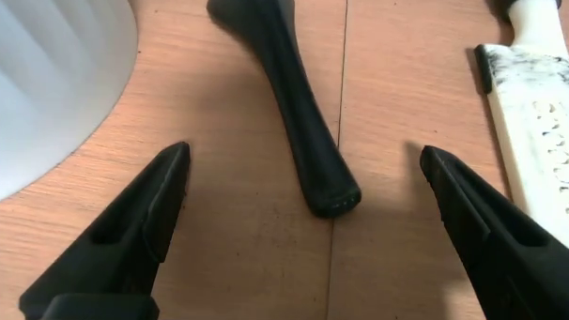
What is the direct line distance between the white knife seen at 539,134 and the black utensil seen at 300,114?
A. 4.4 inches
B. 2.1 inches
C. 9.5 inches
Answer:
A. 4.4 inches
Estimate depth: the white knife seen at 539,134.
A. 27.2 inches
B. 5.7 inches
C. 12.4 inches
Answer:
B. 5.7 inches
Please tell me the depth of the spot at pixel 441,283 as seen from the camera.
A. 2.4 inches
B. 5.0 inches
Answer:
B. 5.0 inches
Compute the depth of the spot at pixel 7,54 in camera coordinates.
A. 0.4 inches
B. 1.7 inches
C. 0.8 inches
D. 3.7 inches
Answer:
D. 3.7 inches
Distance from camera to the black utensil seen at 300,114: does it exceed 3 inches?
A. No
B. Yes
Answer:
B. Yes
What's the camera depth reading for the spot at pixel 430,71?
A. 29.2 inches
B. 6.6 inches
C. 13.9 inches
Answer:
B. 6.6 inches
